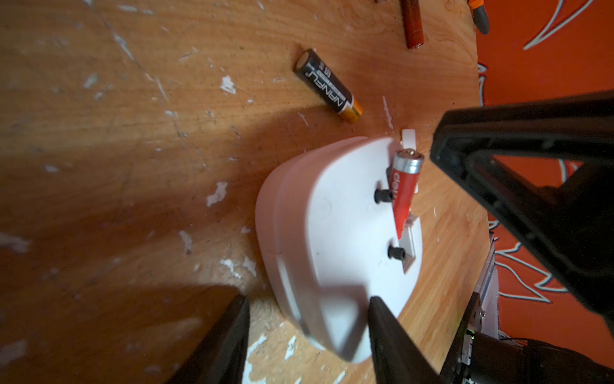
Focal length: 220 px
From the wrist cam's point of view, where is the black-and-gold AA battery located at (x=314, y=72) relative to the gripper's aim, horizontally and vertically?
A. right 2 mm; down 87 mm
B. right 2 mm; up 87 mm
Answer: B. right 2 mm; up 87 mm
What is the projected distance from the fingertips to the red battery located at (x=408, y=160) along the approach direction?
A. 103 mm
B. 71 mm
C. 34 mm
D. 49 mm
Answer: C. 34 mm
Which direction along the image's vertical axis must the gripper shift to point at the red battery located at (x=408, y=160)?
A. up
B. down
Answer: A. up
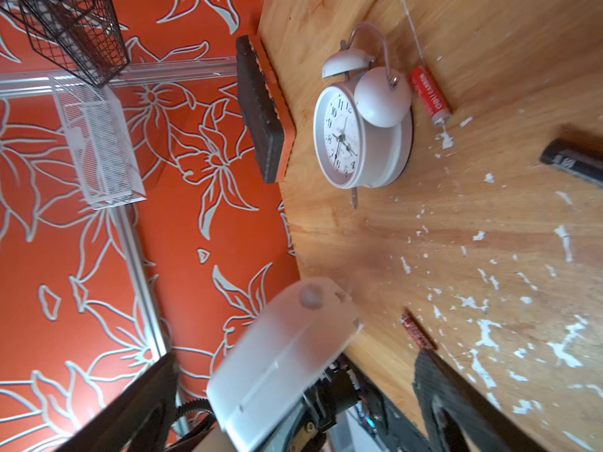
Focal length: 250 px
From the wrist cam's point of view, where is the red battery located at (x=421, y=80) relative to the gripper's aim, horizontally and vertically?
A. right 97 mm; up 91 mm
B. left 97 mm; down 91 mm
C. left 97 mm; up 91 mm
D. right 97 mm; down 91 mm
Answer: A. right 97 mm; up 91 mm
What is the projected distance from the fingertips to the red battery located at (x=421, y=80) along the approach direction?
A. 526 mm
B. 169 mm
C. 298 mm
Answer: B. 169 mm
